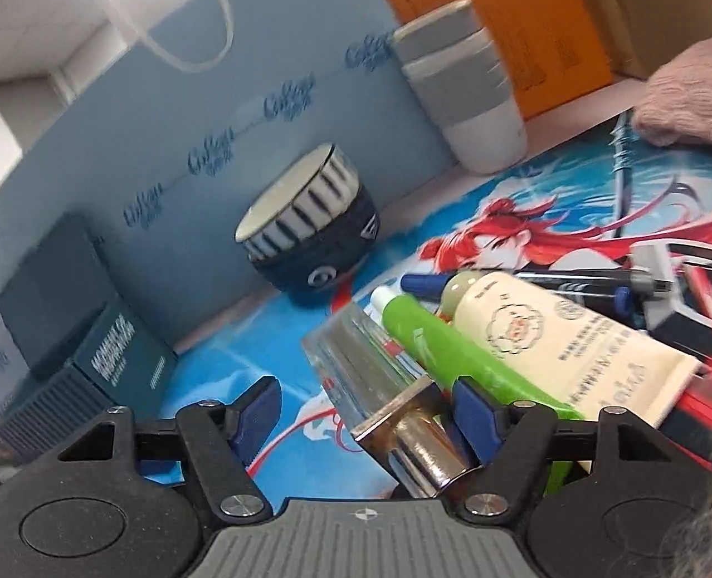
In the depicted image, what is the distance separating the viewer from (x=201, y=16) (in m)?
0.297

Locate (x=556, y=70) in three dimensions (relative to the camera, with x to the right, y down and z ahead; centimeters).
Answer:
(21.7, -23.7, 36.8)

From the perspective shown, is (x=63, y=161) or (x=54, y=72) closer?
(x=63, y=161)

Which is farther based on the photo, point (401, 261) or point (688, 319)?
point (401, 261)

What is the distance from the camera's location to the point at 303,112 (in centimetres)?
35.4

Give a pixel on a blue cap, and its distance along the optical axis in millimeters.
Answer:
(424, 285), 246 millimeters

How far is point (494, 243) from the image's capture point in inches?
10.35

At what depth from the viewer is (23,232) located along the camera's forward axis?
351 mm

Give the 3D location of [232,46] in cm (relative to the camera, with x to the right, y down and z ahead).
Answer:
(-11.1, -21.7, 31.5)

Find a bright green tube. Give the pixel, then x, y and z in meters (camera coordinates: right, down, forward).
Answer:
[434, 344], at (0.033, 0.024, 0.174)

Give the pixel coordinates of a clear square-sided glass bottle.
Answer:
(373, 361)

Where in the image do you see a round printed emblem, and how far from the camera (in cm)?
[517,328], 15.6 cm

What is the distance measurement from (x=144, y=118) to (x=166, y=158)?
0.046m

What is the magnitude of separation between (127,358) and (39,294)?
0.165m

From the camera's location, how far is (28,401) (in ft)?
0.934

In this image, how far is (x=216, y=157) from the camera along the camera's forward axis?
36.0cm

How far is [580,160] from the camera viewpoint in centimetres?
28.1

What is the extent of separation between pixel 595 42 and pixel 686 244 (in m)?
0.322

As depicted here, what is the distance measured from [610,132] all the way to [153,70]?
0.410 meters

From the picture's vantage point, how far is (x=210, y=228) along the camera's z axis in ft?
1.282

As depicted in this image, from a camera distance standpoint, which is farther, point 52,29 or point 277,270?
point 52,29
